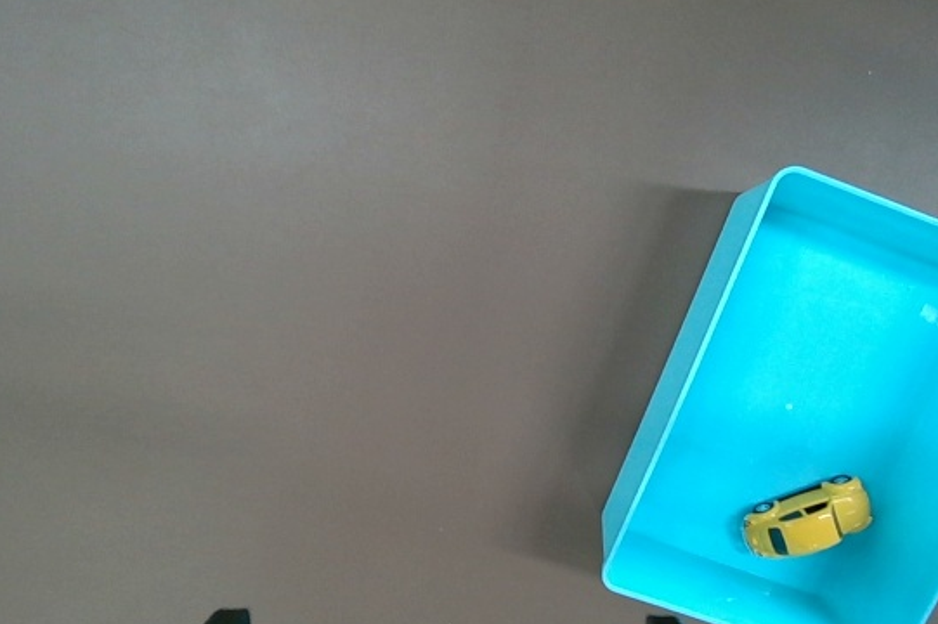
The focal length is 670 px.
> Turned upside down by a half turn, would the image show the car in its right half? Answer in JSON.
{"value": "no"}
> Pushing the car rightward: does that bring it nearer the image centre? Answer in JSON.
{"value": "no"}
